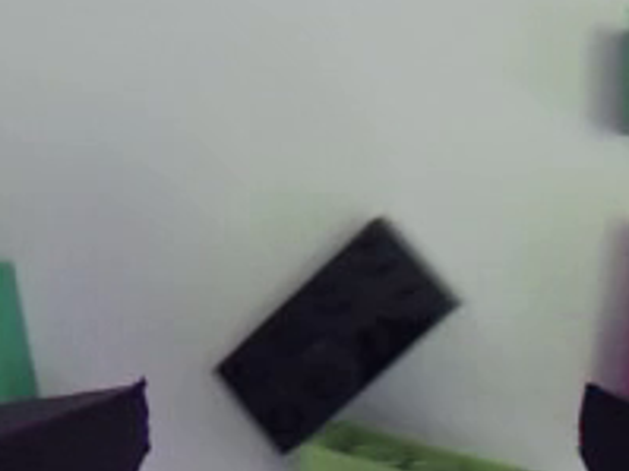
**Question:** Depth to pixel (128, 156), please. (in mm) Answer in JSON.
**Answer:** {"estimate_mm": 231}

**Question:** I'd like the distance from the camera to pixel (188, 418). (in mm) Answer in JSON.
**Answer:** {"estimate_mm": 219}

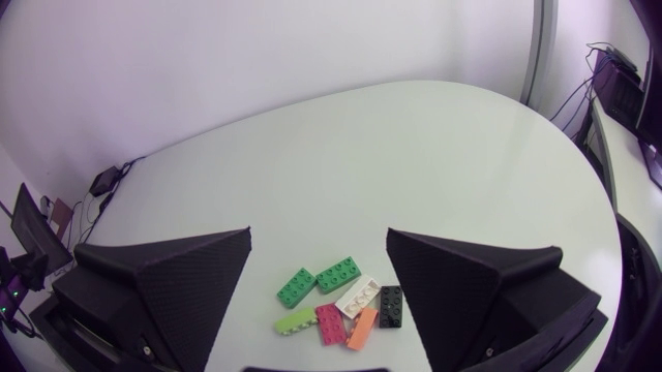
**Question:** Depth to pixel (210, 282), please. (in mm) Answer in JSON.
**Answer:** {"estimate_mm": 74}

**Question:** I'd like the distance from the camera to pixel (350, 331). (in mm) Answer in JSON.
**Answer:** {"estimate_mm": 283}

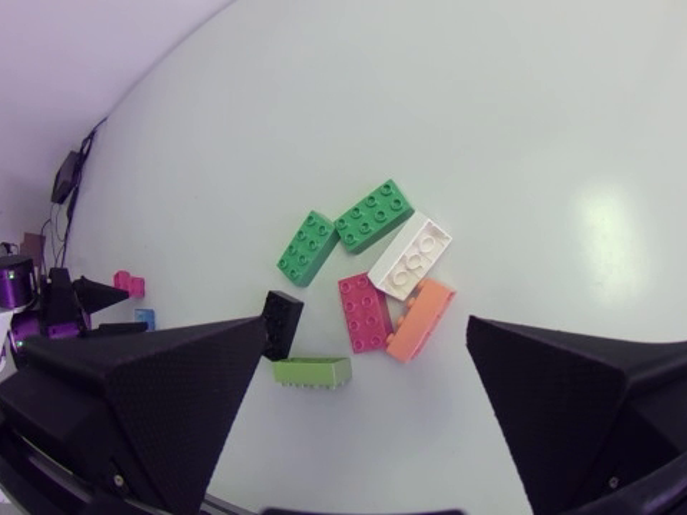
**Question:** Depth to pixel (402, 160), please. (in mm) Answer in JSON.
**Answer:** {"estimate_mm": 276}

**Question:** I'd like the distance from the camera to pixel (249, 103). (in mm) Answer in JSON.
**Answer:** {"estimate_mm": 387}

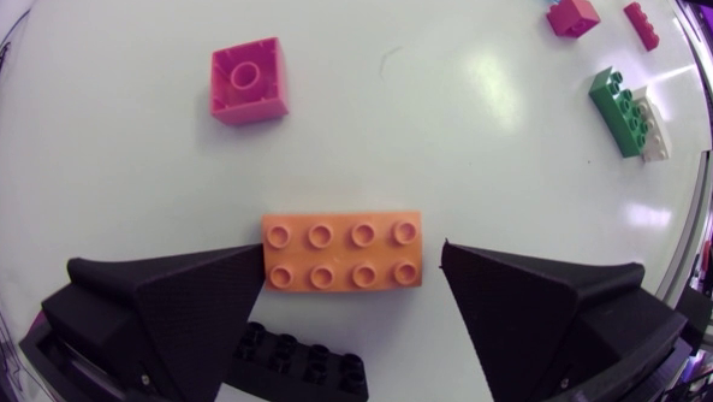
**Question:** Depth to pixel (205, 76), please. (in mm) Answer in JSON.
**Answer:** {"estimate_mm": 118}

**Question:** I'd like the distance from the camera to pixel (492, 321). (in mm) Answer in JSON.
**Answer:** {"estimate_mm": 70}

